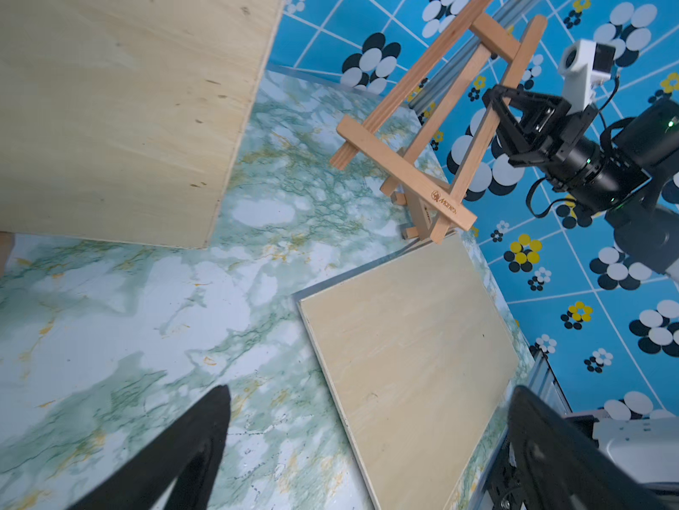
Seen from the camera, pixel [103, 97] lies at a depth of 17.5cm.
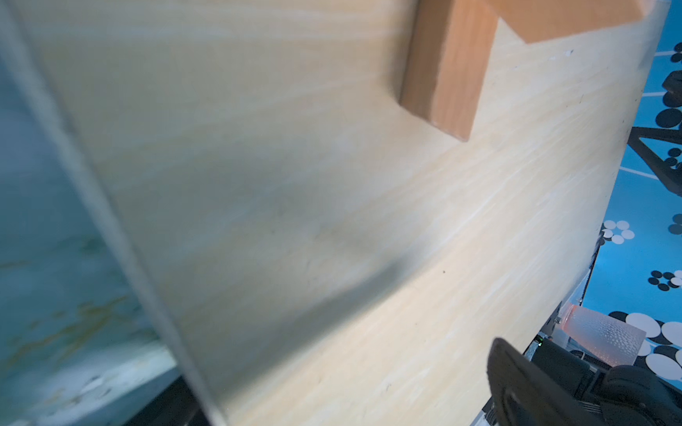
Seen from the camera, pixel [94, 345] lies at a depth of 7.3cm.
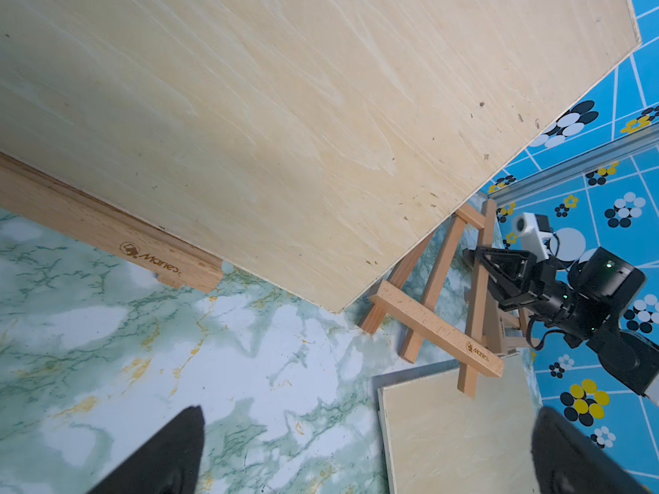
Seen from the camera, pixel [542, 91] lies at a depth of 20.8cm.
